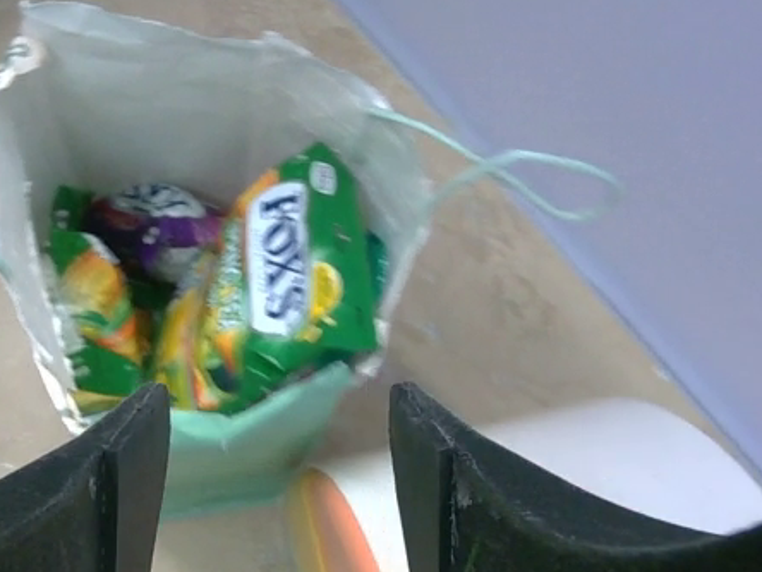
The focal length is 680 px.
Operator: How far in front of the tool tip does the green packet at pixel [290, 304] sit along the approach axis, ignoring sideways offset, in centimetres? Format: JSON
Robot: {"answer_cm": 10.6}
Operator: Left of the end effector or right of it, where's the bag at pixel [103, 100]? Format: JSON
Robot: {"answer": "left"}
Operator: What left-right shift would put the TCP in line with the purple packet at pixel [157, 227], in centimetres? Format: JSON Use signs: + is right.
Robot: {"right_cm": -7.2}
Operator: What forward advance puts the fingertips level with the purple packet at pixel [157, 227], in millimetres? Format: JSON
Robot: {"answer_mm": 204}
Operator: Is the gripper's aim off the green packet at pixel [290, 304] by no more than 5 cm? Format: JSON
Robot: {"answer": false}
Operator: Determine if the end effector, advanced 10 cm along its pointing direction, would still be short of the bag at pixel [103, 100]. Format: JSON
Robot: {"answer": true}
